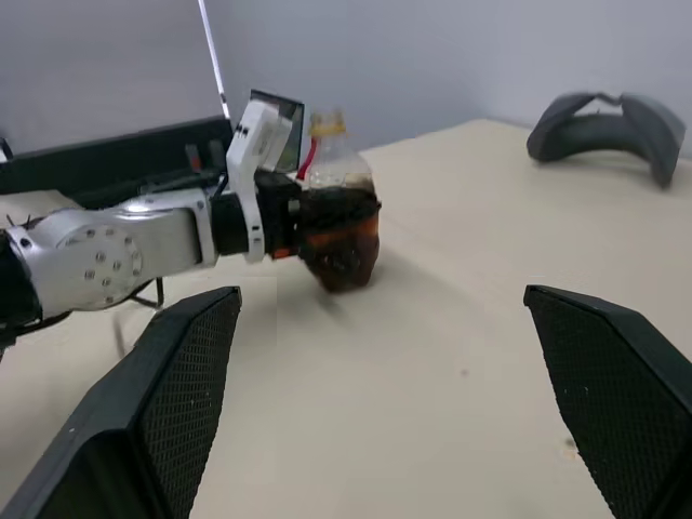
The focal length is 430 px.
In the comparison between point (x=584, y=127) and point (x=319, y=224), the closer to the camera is point (x=319, y=224).
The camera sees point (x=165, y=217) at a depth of 0.285m.
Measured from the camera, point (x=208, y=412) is 0.078m away.
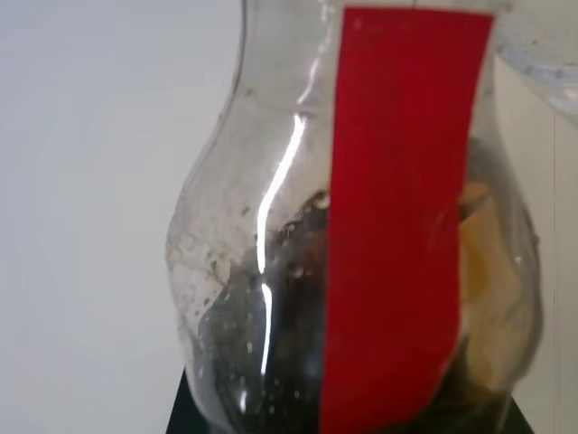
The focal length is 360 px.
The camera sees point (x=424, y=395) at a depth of 0.065m.
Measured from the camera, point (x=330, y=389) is 0.067m away.
